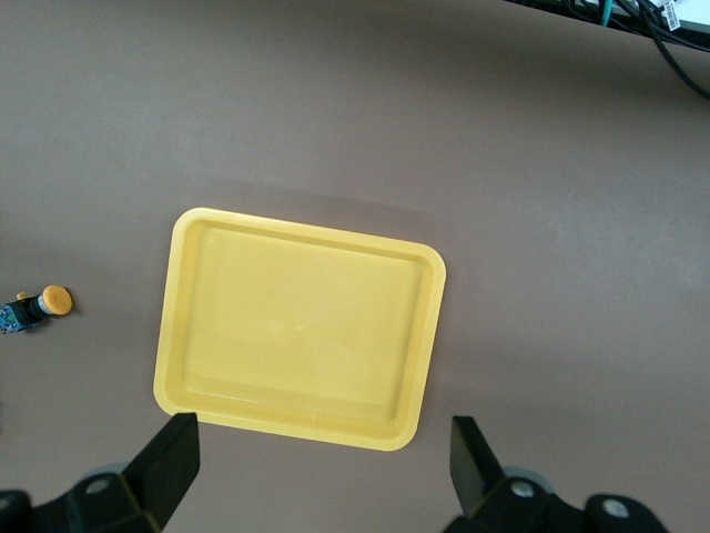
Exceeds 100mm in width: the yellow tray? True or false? True
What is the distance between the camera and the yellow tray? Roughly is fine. About 551mm
